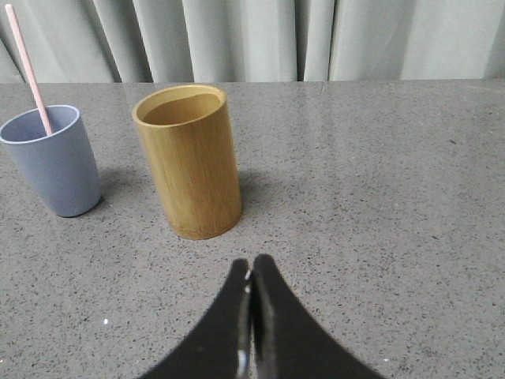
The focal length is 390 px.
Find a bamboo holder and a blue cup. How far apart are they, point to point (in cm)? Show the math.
Bamboo holder: pixel (207, 197), depth ≈ 35.4 cm
Blue cup: pixel (57, 163), depth ≈ 37.9 cm
Offset across the image ≈ 15.2 cm
Depth offset = 37.9 - 35.4 = 2.5 cm
Distance = sqrt(offset across the image^2 + depth offset^2) = sqrt(15.2^2 + 2.5^2) = 15.4 cm
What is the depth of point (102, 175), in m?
0.493
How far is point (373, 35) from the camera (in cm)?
61.5
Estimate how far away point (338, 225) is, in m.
0.382
